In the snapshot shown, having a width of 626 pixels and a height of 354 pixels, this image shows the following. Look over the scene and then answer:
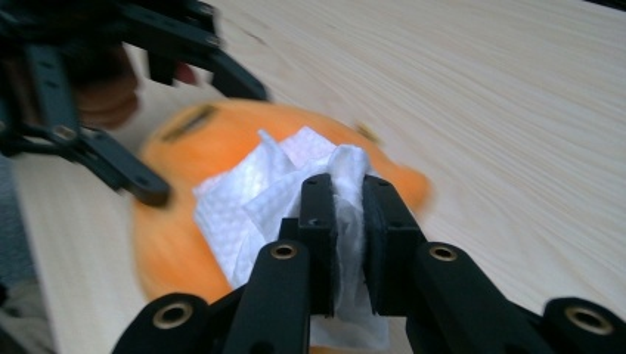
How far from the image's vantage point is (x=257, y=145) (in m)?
0.121

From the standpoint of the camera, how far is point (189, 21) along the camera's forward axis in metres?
0.179

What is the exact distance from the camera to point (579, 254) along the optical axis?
0.189 meters

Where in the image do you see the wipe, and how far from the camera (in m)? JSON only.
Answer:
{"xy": [266, 199], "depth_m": 0.097}

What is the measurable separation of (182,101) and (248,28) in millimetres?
144

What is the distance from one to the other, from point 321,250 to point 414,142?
204mm

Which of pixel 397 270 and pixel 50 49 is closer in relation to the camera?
pixel 397 270

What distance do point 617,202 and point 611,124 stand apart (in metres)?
0.083

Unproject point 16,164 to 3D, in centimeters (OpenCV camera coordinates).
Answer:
(-24.6, -1.0, 26.5)

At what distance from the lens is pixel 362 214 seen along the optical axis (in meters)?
0.088

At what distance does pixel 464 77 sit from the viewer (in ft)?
0.999

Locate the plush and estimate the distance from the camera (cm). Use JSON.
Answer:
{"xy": [177, 221], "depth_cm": 10.8}

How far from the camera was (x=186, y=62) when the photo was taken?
177 millimetres

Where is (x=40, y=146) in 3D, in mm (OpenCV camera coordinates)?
(-111, -12, 130)

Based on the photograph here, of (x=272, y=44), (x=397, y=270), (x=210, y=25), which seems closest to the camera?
(x=397, y=270)

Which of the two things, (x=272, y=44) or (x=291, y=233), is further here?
(x=272, y=44)

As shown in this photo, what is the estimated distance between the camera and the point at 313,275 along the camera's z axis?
73 mm

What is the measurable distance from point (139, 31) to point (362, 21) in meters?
0.290

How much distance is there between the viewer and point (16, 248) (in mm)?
986
